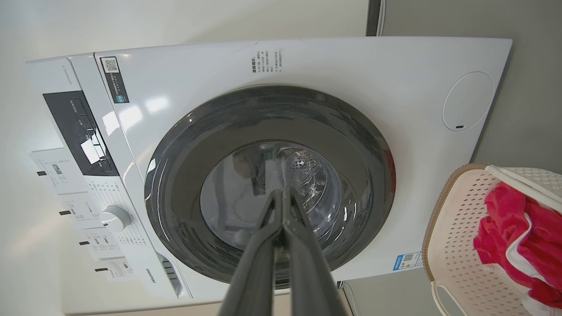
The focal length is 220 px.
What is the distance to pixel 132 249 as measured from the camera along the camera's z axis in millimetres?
537

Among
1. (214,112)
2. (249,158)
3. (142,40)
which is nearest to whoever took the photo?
(214,112)

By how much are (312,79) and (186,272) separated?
0.580 meters

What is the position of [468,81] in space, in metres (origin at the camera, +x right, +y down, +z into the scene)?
(0.373, -0.185, 0.413)

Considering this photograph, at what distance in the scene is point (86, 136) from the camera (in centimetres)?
39.5

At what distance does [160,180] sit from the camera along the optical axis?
0.383 m

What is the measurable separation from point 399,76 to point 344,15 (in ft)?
1.978

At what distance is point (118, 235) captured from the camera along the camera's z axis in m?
0.515

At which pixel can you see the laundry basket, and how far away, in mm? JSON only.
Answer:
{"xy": [457, 245], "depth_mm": 471}

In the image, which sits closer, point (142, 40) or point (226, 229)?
point (226, 229)

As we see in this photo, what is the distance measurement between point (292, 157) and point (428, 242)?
354 mm

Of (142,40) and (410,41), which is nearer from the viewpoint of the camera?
(410,41)

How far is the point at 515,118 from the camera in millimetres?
397

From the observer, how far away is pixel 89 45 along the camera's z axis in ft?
2.359

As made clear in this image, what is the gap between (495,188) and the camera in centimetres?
38.9

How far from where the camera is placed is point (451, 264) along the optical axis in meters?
0.473

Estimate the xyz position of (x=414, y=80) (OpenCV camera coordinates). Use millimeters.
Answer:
(253, -178, 403)

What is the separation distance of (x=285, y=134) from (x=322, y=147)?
0.076 meters
